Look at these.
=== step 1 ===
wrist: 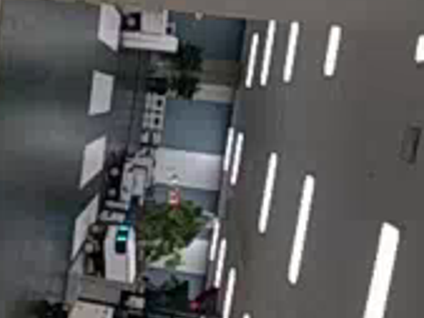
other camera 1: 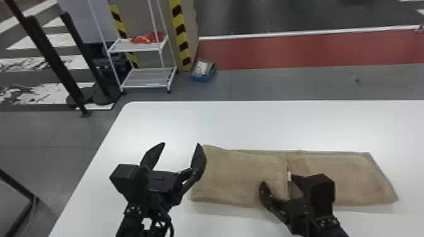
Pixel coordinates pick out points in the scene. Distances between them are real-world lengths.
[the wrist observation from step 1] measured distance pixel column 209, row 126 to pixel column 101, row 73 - 660 centimetres
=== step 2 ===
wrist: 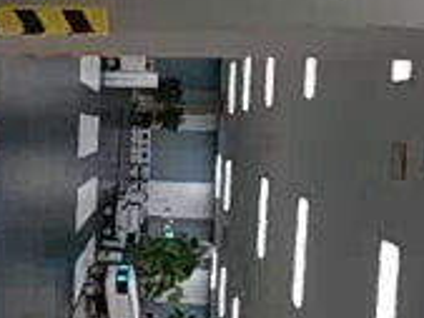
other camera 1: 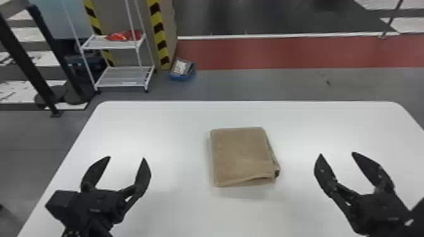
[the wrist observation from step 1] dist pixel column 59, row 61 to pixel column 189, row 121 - 900 centimetres
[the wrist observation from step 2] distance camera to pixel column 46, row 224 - 493 centimetres
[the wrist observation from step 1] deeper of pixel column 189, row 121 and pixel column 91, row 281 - pixel column 189, row 121
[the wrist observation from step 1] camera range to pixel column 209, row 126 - 1364 centimetres
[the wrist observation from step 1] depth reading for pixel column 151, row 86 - 1348 centimetres
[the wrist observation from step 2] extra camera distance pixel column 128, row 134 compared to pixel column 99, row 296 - 455 centimetres
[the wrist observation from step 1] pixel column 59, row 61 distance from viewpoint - 466 centimetres
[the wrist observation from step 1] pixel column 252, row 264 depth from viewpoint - 921 centimetres
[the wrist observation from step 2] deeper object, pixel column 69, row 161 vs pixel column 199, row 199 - pixel column 199, row 199
